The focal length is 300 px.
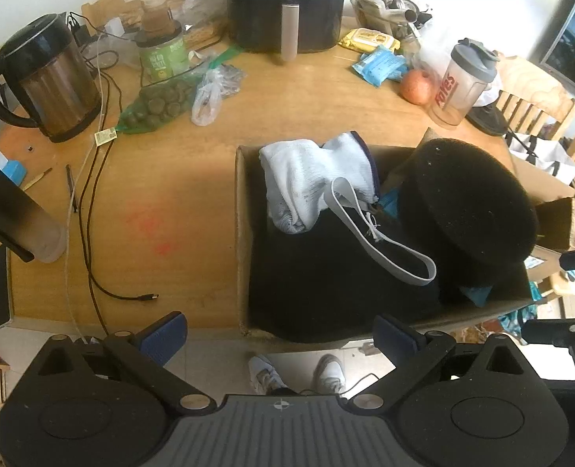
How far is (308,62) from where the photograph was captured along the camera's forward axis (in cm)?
54.9

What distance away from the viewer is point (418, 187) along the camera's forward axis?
7.37 inches

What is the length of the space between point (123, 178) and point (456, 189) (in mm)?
448

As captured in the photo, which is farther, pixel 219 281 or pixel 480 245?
pixel 219 281

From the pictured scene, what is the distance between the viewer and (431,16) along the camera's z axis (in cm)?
48.5

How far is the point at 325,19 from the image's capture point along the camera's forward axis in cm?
48.4

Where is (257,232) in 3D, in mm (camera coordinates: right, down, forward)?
(-24, -1, 235)

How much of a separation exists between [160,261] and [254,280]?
219mm

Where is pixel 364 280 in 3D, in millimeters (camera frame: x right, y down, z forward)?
(46, 28, 170)

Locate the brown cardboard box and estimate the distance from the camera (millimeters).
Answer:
[242,238], 211 millimeters

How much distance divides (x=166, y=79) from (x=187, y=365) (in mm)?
939

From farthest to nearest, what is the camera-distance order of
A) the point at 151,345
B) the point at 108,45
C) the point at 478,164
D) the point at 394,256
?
the point at 108,45 → the point at 478,164 → the point at 394,256 → the point at 151,345

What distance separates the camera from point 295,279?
18.4cm

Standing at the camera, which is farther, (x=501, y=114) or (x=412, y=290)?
(x=501, y=114)

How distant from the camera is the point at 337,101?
19.69 inches

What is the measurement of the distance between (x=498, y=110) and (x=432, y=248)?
0.64 m

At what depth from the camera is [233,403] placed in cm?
5.8

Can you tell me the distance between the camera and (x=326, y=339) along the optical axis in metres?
0.16
